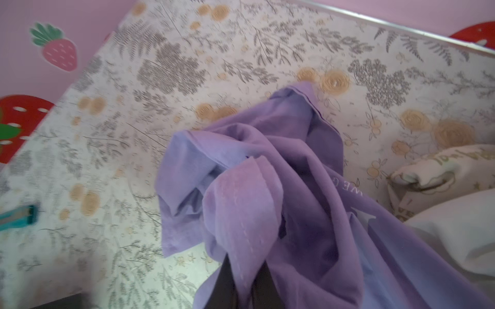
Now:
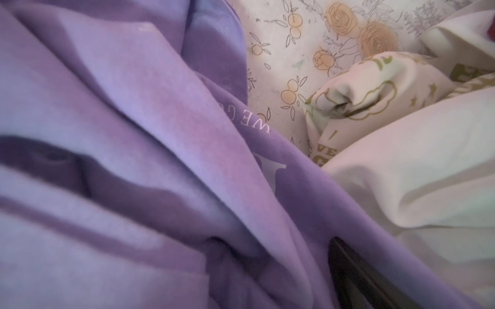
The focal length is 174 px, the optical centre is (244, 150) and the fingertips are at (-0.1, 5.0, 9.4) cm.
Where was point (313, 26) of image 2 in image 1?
[390, 126]
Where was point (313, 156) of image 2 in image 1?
[396, 214]
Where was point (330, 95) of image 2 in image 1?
[404, 177]
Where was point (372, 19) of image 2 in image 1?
[444, 118]
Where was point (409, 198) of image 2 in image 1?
[475, 254]
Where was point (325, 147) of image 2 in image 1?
[404, 210]
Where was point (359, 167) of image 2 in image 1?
[432, 226]
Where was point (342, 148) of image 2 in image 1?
[418, 212]
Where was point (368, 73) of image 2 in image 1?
[430, 167]
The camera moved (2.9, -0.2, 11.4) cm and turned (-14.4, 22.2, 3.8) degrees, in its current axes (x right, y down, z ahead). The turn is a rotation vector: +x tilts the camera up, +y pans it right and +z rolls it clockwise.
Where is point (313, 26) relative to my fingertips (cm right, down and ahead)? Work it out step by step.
In image 1: (390, 126)
Lens distortion: small, but non-square pixels can throw off triangulation
Depth by eye ≈ 14.7 cm
Right of the camera ≈ 5.8 cm
Down from the camera ≈ -9.9 cm
From the fingertips = (right, down, depth) − fingertips = (5.8, -9.9, 14.7) − (-0.1, 5.0, 9.4) = (5.9, -14.9, 5.3) cm
Between the fingers? no
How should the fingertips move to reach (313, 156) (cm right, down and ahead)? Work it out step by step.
In image 1: (396, 214)
Lens distortion: small
With the camera's turn undone = (396, 214) rotated by (14.4, -22.2, -3.8) degrees = (301, 154)
Shift in x = 301 − 313 = -12 px
Pixels from centre = 301 − 244 = 57 px
Depth = (focal length × move right − pixels from centre × move ahead) / shift = (174 × 2.9 − 57 × 11.4) / (-12) = (504.6 − 649.8) / (-12) = -145.2 / (-12) = 12.1 cm
Right of the camera = (x − centre x) × depth / focal length = (313 − 244) × 12.1 / 174 = 4.8 cm
Down from the camera = (y − centre y) × depth / focal length = (156 − 150) × 12.1 / 174 = 0.4 cm
From the fingertips = (right, down, depth) − fingertips = (4.8, 0.4, 12.1) − (-0.1, 5.0, 9.4) = (4.9, -4.6, 2.7) cm
Between the fingers? no
